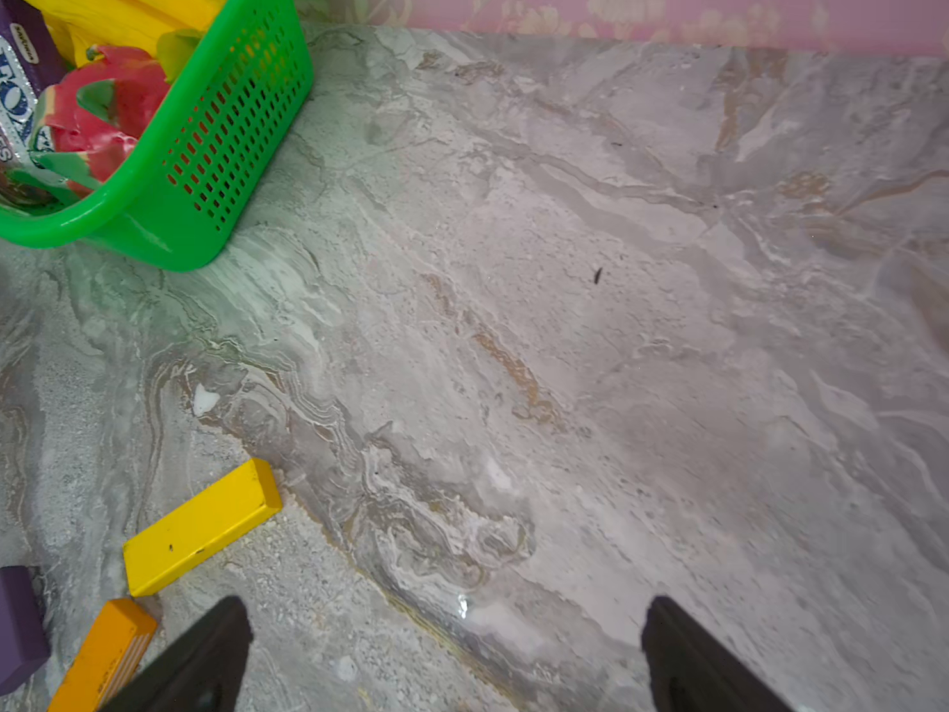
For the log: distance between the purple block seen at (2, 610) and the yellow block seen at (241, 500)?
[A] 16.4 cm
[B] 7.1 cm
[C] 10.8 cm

A

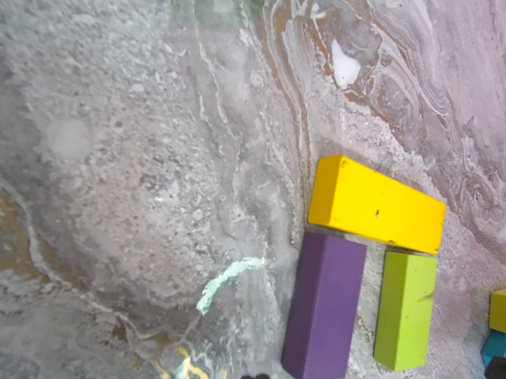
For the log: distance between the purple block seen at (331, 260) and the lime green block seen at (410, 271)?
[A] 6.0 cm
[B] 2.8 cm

A

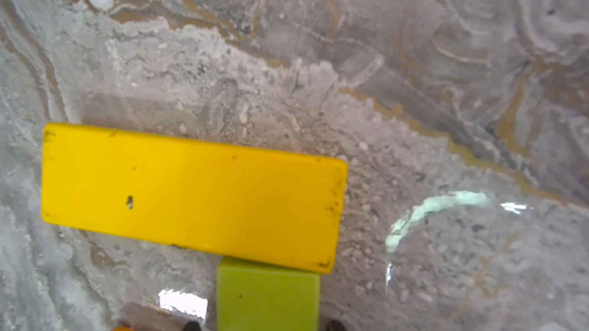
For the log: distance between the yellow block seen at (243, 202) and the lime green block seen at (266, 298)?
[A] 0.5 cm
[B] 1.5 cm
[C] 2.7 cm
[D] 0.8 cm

C

